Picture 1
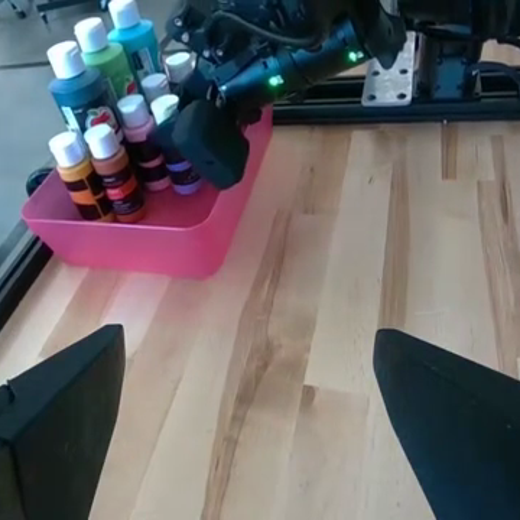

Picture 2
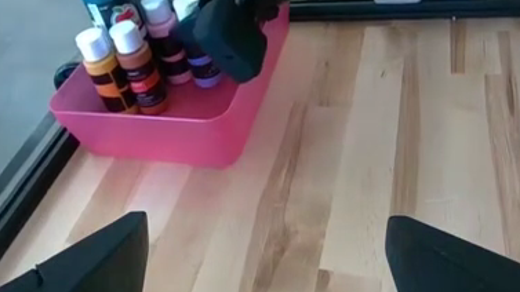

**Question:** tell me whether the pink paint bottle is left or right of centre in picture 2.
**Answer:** left

